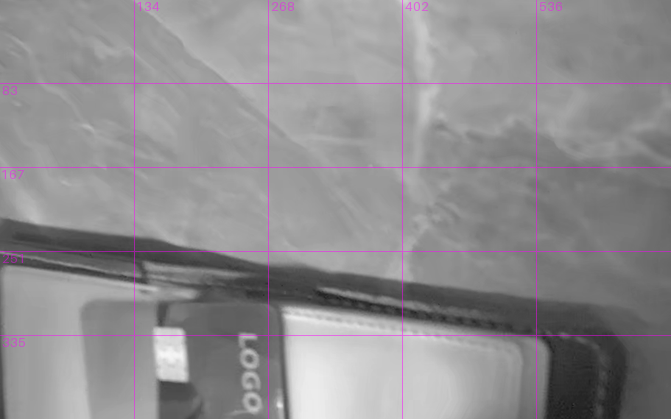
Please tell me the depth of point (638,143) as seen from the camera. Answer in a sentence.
Its depth is about 8.2 centimeters.
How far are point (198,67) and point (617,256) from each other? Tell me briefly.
Roughly 9.2 centimeters in a straight line.
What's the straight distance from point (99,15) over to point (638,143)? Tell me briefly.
About 11.9 centimeters apart.
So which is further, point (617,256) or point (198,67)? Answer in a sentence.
Point (198,67) is farther.
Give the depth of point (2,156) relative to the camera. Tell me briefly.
Roughly 14.0 centimeters.
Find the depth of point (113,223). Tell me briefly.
Roughly 12.6 centimeters.
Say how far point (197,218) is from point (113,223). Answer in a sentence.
It comes to 2.5 centimeters.
